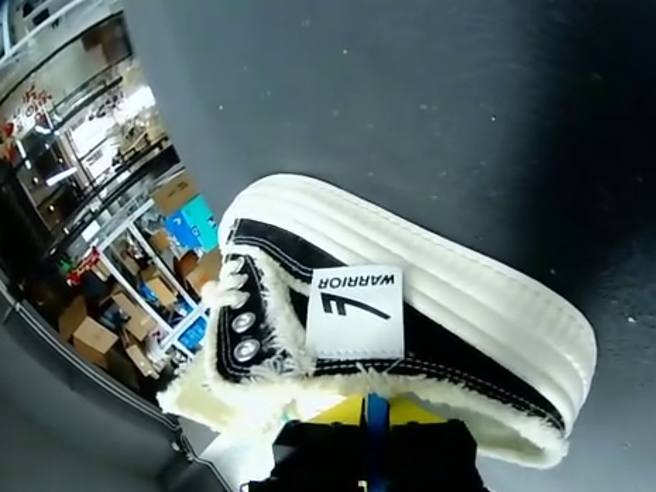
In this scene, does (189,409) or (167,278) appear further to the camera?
(167,278)

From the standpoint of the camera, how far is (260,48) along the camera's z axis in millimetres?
125

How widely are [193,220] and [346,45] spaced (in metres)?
1.389

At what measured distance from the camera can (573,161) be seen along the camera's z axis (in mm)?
57

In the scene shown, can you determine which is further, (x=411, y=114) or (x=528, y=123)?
(x=411, y=114)

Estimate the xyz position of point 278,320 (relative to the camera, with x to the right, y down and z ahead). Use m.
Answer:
(-0.019, 0.028, 0.110)

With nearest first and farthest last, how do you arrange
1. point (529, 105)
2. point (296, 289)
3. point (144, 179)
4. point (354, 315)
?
point (529, 105) < point (354, 315) < point (296, 289) < point (144, 179)

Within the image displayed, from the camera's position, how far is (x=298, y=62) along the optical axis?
11.4 centimetres

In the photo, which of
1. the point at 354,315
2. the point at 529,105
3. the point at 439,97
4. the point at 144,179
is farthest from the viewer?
the point at 144,179

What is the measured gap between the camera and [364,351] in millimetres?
93

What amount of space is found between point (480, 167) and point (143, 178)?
272.8cm

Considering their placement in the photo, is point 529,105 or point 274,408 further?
point 274,408

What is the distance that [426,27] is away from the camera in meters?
0.066

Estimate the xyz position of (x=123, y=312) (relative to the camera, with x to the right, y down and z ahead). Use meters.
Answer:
(-1.827, 0.507, 2.113)

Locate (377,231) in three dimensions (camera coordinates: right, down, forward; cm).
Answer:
(2.1, -0.6, 12.4)

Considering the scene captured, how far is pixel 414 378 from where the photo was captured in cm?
8.3

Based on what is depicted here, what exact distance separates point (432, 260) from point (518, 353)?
0.047m

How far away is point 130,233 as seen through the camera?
207.8cm

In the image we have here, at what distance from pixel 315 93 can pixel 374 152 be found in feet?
0.128

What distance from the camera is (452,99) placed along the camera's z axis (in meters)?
0.077

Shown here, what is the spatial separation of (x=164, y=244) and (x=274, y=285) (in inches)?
104.74

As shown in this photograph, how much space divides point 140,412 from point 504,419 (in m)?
3.983

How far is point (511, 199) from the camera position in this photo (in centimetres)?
8.1
